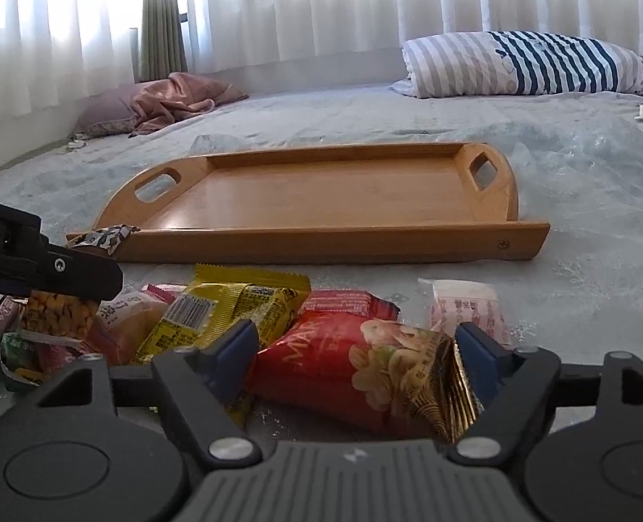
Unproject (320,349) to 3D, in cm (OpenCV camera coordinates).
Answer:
(-0.1, 2.8, 13.1)

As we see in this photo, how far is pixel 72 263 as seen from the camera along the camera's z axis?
0.133m

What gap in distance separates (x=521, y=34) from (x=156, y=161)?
1321 mm

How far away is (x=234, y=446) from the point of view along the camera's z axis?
0.196 ft

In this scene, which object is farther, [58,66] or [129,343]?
[58,66]

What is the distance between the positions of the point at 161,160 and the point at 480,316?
631 mm

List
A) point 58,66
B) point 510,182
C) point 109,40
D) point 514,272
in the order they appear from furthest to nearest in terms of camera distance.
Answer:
point 109,40
point 58,66
point 510,182
point 514,272

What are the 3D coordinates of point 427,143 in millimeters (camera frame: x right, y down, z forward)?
(123, -135, 468)

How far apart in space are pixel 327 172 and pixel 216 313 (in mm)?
290

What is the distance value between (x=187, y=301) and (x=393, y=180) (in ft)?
0.863

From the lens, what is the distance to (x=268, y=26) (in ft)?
5.300

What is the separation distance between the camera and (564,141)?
0.446 m

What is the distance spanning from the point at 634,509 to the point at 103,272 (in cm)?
16.8

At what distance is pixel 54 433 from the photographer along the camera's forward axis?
0.056 m

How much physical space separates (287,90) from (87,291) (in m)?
1.761

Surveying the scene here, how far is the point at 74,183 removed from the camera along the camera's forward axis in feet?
1.899

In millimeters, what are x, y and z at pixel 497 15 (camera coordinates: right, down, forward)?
(691, -976, 1377)

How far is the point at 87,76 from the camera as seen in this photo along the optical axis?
1.269 metres

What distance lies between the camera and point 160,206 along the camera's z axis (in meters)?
0.410

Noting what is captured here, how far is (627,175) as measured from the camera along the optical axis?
1.131 ft

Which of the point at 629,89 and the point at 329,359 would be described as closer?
the point at 329,359

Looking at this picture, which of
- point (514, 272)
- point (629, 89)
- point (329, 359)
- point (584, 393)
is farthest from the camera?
point (629, 89)

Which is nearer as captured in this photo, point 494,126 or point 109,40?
point 494,126
